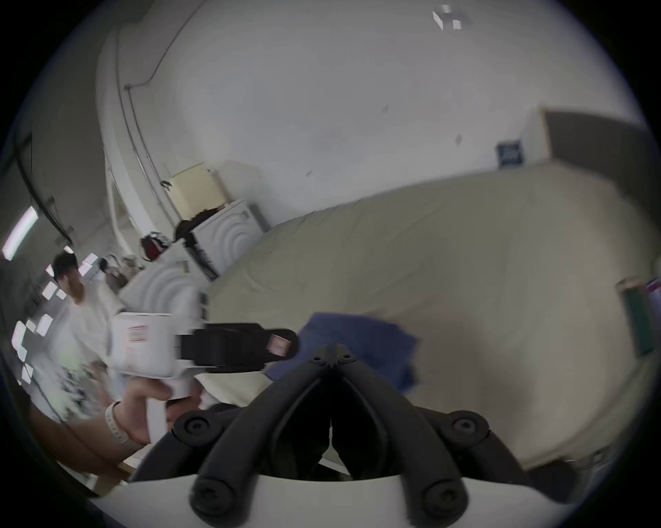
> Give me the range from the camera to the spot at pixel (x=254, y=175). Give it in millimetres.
About 1437 mm.
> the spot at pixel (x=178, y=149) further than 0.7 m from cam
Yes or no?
Yes.
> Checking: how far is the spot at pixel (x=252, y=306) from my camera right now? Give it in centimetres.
About 59.0 cm.
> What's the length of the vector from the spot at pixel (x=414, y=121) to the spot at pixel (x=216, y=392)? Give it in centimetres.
About 143.3 cm.
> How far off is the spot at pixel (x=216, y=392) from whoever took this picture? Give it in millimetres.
About 392 mm.
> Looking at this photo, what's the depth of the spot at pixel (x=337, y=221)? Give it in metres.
About 0.915 m.
